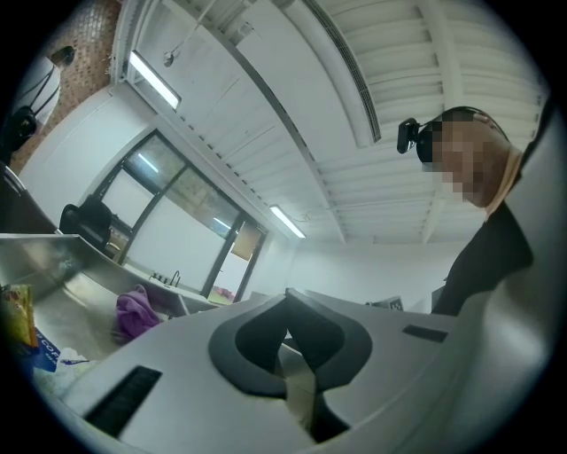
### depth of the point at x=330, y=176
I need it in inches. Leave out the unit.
76.2

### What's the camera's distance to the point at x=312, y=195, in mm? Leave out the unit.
2387

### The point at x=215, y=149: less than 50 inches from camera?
no

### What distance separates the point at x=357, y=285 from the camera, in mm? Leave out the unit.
2632

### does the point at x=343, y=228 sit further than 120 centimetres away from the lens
yes

